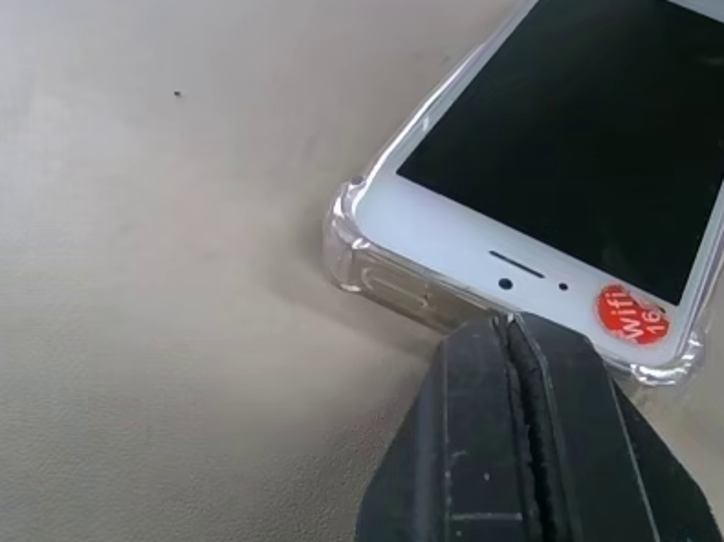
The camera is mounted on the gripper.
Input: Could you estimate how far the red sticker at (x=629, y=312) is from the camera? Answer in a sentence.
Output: I'd estimate 10.4 cm.
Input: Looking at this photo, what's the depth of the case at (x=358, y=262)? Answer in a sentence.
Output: That's 10.7 cm.
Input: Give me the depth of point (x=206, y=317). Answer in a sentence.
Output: That's 10.7 cm.
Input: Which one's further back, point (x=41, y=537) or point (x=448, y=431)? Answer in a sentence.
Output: Point (x=41, y=537) is the farther one.
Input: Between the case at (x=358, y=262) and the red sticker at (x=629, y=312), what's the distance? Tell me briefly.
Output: About 4.1 cm apart.
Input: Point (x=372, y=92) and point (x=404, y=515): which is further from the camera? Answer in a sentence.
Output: I'd go with point (x=372, y=92).
